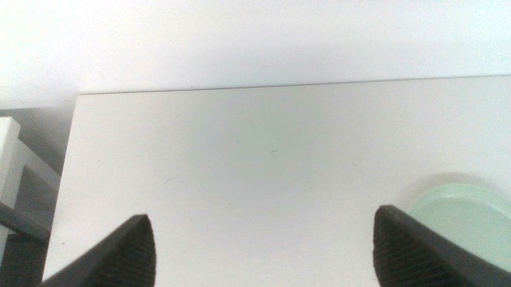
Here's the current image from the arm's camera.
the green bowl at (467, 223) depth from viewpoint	460 millimetres
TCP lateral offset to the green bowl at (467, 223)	right by 264 millimetres
